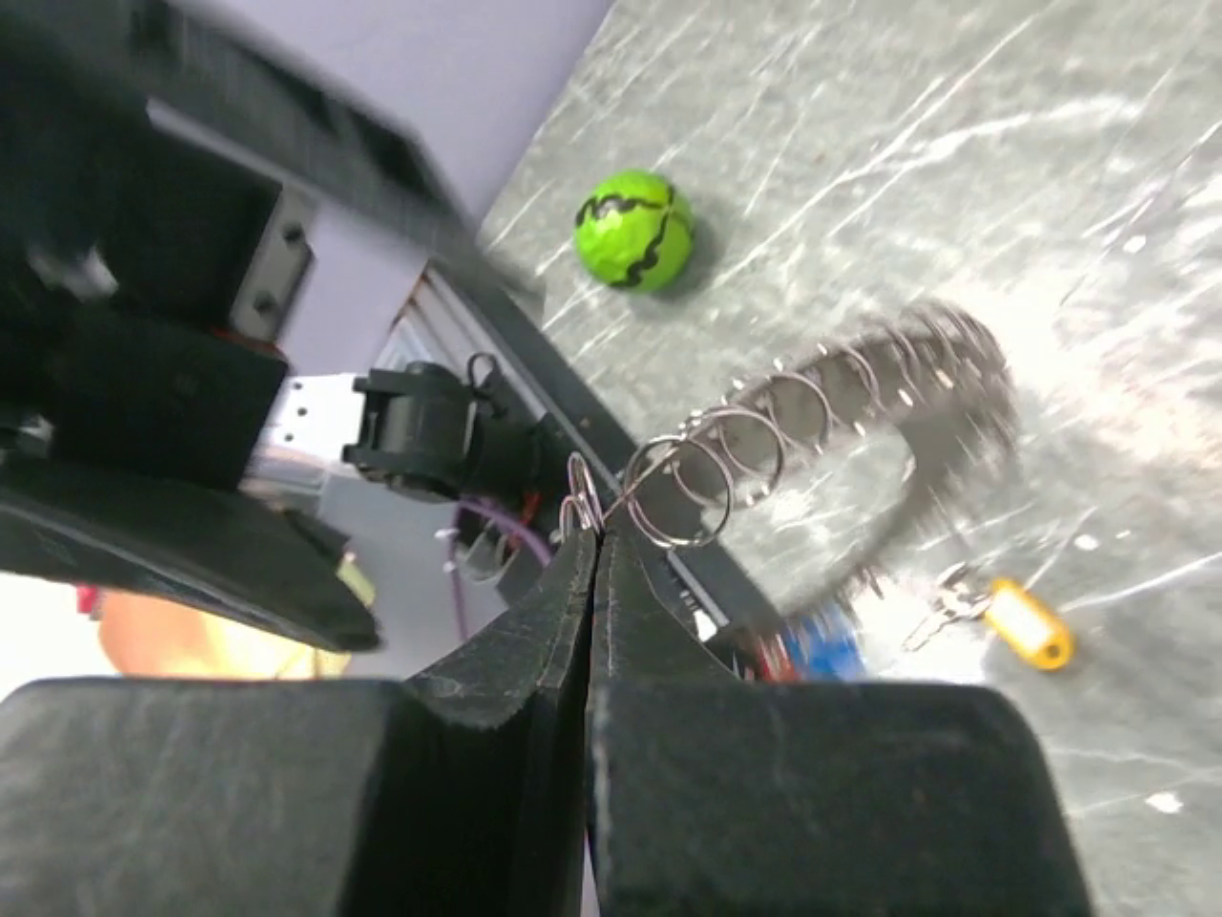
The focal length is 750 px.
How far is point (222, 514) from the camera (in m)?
0.184
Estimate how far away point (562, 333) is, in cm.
62.0
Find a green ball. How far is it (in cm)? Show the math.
Pixel: (636, 230)
Edges: (624, 288), (646, 170)
Apparent span = √((646 − 624)² + (288 − 170)²) = 120 px
Physical span ≈ 7.8 cm
Distance from the camera = focal length × physical span / apparent span = 750 × 7.8 / 120 = 48.8 cm
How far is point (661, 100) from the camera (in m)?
0.602
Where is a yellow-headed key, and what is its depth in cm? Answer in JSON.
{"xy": [1012, 623], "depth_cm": 34.3}
